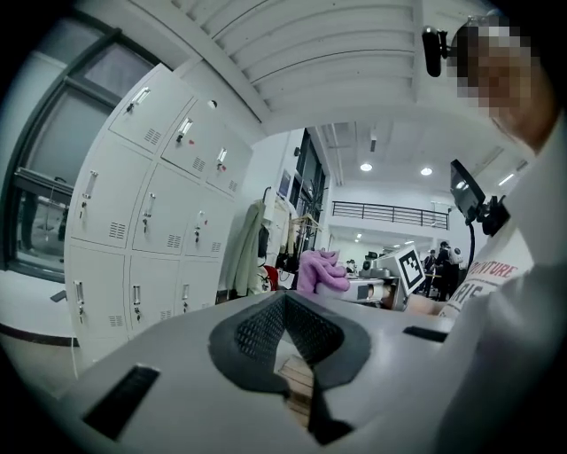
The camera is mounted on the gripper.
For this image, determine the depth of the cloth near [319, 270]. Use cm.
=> Depth: 16.5 cm.
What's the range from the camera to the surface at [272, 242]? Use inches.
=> Around 68.1 in.
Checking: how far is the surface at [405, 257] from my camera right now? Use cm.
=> Depth: 16.9 cm.
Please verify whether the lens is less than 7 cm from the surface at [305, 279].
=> No.
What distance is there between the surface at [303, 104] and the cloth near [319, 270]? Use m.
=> That's roughly 2.061 m.
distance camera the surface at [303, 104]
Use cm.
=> The camera is 137.7 cm from the surface at [303, 104].
